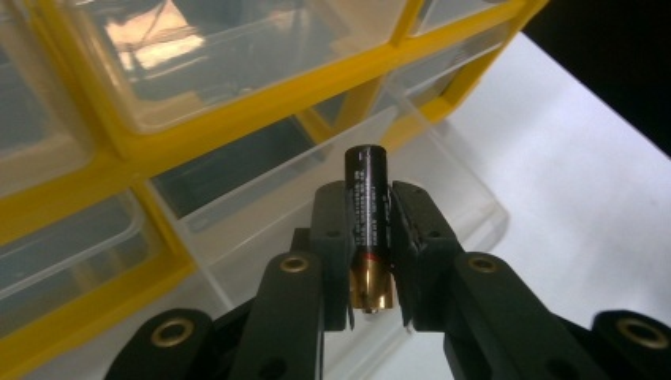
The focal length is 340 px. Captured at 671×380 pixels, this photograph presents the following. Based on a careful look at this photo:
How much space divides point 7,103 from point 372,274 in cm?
9.3

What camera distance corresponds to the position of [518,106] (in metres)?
0.36

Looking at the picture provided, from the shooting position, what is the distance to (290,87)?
133 millimetres

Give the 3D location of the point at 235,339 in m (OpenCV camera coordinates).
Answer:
(-0.020, 0.029, 0.067)

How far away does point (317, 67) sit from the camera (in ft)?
0.45

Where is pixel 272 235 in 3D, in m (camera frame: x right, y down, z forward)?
(-0.041, 0.029, 0.226)

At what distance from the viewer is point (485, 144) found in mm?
319

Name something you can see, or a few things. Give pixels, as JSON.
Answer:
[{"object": "open drawer", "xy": [272, 212]}]

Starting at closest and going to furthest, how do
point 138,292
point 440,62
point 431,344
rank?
point 138,292 → point 440,62 → point 431,344

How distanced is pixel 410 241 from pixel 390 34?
11.0cm

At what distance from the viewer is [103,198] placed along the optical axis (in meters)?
0.10

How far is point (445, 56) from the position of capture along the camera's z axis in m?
0.19

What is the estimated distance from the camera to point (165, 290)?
0.602 feet

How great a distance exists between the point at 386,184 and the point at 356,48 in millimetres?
69

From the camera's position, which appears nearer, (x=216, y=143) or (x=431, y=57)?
(x=216, y=143)

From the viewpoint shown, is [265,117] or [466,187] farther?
[466,187]

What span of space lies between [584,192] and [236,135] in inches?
13.24

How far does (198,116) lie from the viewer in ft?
0.38
